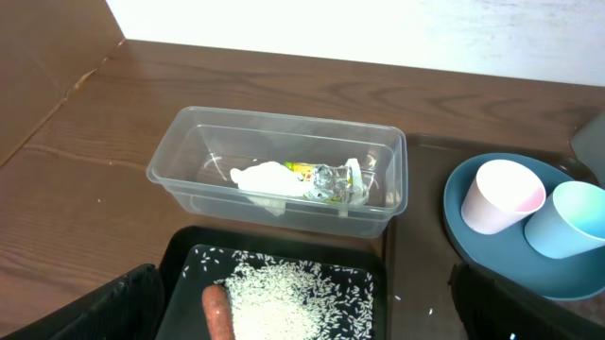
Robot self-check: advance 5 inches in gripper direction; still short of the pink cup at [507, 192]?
yes
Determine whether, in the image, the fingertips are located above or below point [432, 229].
below
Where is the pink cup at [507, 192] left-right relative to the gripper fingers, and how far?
9.9 inches to the right
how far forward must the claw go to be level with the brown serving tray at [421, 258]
about 9.4 inches
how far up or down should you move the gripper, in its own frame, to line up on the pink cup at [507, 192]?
4.7 inches down
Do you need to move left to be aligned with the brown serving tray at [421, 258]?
no
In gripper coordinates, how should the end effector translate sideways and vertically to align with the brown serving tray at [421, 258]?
6.0 inches to the right and 8.2 inches down
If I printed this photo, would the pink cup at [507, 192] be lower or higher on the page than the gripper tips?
higher
